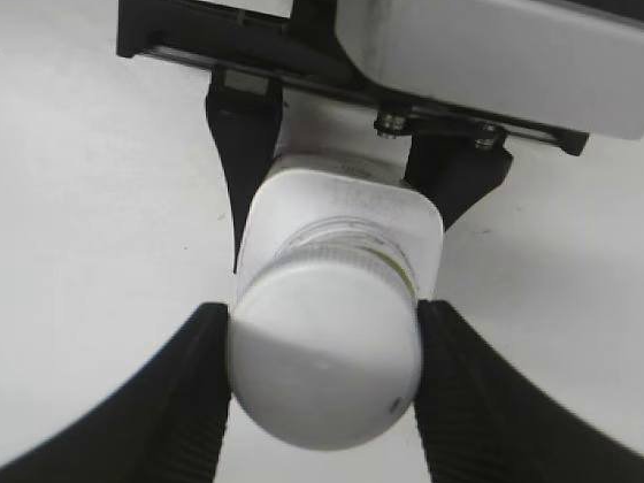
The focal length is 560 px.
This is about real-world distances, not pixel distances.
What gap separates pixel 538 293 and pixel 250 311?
196 millimetres

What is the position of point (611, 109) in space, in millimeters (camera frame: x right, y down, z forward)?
(59, -27, 114)

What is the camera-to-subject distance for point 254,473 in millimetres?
274

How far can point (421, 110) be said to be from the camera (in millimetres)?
185

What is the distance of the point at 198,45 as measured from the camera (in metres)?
0.175

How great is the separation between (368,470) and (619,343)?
0.139 m

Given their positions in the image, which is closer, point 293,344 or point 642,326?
point 293,344

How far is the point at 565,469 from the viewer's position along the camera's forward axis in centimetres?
6.5

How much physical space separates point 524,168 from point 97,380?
0.715 feet

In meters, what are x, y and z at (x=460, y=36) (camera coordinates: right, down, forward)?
(0.025, -0.038, 0.103)

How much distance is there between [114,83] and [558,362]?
0.797ft

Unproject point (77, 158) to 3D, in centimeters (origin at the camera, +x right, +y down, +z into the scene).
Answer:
(-10.3, -3.5, 24.0)

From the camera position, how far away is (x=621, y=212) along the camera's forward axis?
270 millimetres

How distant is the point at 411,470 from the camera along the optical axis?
0.283m

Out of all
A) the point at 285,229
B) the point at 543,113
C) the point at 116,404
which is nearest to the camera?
the point at 116,404

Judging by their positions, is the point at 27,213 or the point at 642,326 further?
the point at 642,326

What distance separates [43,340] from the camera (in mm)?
252

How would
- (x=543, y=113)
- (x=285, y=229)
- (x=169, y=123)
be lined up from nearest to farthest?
1. (x=543, y=113)
2. (x=285, y=229)
3. (x=169, y=123)

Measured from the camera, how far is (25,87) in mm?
233

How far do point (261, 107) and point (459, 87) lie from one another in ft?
0.270

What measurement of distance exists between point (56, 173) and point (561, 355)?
9.78 inches

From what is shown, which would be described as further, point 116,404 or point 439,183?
point 439,183

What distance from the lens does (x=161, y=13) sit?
0.547 feet
